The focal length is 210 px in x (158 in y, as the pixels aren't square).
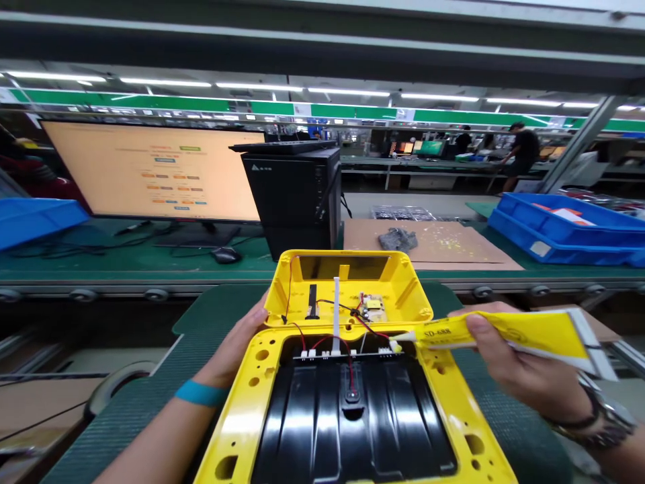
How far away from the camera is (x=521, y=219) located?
2.088ft

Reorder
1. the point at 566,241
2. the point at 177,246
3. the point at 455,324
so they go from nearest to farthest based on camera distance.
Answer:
the point at 455,324, the point at 566,241, the point at 177,246

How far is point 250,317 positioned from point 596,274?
965 mm

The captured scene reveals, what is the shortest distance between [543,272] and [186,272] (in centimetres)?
101.0

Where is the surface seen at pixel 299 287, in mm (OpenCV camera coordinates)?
(-48, 134, 477)

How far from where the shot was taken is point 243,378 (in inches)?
9.07

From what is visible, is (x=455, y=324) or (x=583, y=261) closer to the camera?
(x=455, y=324)

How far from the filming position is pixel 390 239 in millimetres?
655

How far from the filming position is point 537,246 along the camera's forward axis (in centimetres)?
58.0

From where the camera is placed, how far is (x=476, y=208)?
199.9cm

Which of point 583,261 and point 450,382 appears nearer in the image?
point 450,382

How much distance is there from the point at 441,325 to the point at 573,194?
213.6 centimetres

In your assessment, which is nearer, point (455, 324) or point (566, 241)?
point (455, 324)

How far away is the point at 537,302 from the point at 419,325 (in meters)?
0.83

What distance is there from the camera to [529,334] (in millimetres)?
126

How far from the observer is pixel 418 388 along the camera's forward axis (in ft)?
0.69

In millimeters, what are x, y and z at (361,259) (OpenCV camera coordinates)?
(100, 59, 516)

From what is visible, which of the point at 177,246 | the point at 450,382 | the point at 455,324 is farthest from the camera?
the point at 177,246

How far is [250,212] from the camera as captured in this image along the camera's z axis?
668mm

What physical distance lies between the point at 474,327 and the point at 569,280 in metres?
0.72

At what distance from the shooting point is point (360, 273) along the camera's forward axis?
501 millimetres

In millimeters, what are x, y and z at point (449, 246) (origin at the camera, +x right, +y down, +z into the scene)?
(427, 20, 646)

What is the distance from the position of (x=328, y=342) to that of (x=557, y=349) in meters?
0.22
